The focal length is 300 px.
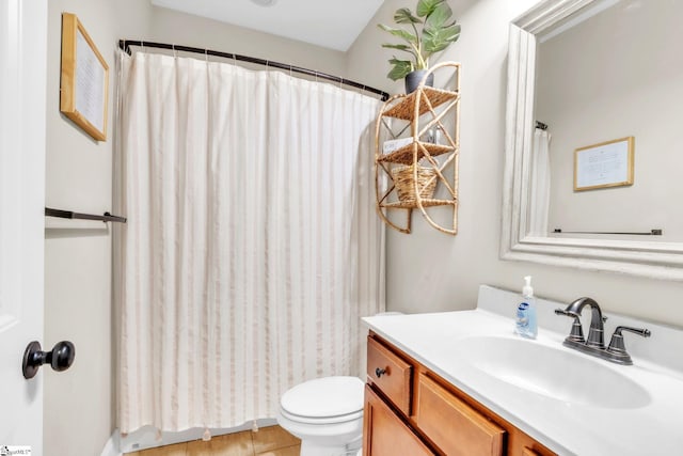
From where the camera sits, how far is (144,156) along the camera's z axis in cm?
145

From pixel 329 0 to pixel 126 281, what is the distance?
6.54 feet

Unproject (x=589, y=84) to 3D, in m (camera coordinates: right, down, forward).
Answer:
(0.74, -0.42, 0.91)

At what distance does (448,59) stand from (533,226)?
89 cm

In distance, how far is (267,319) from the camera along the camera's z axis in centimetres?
165

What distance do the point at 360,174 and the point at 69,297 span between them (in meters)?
1.45

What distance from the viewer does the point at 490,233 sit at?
121cm

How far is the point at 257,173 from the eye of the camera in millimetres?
1621

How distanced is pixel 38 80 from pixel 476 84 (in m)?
1.36

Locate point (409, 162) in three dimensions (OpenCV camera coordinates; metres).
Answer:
(0.35, -0.34, 1.58)

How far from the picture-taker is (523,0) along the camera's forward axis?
107 centimetres

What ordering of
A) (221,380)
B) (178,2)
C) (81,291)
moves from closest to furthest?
(81,291)
(221,380)
(178,2)

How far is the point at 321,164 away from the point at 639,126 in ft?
4.32

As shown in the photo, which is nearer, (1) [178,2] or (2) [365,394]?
(2) [365,394]

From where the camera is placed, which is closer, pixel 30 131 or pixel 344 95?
pixel 30 131

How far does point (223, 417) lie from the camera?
1.58m

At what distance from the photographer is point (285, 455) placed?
158cm

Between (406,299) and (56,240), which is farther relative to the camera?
(406,299)

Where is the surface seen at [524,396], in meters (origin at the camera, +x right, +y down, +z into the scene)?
(0.35, 0.32, 0.58)

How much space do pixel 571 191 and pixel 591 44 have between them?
44 centimetres

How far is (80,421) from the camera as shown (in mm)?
1131

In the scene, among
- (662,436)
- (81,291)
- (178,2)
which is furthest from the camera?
(178,2)

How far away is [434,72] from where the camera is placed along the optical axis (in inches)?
58.8
